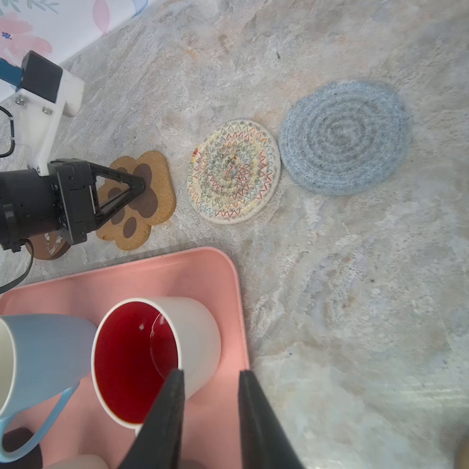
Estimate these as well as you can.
Given the fingertips' 10 centimetres straight-line range, does the red-inside cup at 133,357 lie in range?
Options: Yes | No
No
Is the red-lined mug at 158,334 left of the robot's gripper in this frame?
Options: Yes | No
Yes
